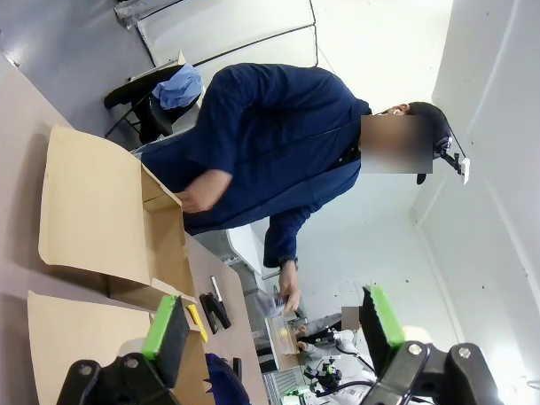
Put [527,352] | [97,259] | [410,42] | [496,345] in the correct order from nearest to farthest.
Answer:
[97,259] → [527,352] → [496,345] → [410,42]

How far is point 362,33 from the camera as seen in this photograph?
2606mm

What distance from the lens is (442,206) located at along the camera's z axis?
3055mm

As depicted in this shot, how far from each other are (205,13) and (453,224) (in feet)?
10.347

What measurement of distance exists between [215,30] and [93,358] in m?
3.066

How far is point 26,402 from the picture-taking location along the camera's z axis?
8.92 inches

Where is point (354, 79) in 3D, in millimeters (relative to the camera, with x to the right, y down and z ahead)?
(838, -1231, 2976)

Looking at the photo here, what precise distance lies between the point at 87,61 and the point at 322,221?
3.036 metres

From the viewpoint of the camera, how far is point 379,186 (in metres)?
3.541

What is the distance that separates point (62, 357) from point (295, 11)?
312.6cm

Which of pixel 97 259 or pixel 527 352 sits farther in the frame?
pixel 527 352

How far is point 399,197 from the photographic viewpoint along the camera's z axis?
370.7cm

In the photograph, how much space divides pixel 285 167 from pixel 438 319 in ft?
10.307

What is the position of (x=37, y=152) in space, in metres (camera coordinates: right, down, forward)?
(-0.350, -0.077, 0.392)

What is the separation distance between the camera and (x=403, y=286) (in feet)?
11.068

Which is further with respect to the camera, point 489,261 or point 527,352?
point 489,261

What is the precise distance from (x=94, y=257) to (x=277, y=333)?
1926 millimetres

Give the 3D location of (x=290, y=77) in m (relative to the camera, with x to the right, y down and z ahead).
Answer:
(0.054, -0.332, 0.809)

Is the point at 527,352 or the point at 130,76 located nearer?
the point at 527,352

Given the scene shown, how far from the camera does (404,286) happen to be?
336.8 cm

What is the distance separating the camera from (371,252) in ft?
12.169

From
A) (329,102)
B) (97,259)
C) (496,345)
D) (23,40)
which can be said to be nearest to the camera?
(97,259)

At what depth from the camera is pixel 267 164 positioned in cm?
90.5
